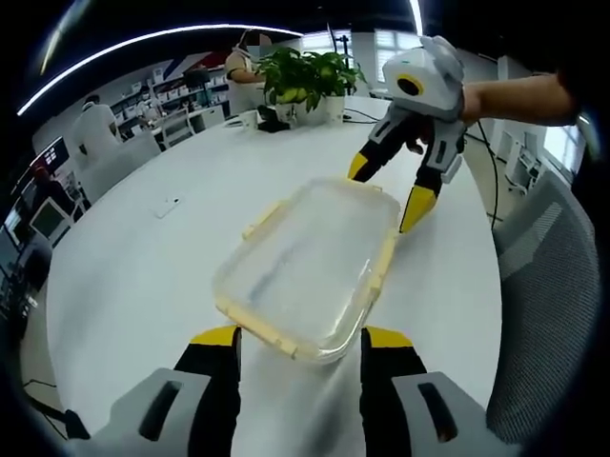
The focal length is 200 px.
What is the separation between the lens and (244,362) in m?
0.15

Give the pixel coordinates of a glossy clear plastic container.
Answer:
[306, 267]

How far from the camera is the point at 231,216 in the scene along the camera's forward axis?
30.5 cm

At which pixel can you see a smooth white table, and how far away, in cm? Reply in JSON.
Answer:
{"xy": [133, 276], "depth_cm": 22.8}

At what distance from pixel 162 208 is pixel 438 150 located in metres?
0.47

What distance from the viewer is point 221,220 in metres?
0.30

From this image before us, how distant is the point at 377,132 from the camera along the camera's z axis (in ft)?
0.66

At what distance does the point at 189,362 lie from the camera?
0.06 meters

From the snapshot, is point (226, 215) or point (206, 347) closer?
point (206, 347)

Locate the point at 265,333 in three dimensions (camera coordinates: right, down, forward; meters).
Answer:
(-0.021, 0.057, 0.105)

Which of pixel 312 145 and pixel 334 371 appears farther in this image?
pixel 312 145

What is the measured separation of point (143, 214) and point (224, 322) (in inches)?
13.84

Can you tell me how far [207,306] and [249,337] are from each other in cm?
6.3

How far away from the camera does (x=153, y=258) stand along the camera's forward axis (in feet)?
0.83

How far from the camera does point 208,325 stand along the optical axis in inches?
7.03

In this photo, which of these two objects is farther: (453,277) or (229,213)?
(229,213)

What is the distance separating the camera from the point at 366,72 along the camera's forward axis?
354.5 cm

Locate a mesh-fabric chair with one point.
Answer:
(543, 286)

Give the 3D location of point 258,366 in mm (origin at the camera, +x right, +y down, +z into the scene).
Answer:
(-38, 115, 148)

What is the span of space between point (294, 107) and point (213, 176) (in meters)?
0.45
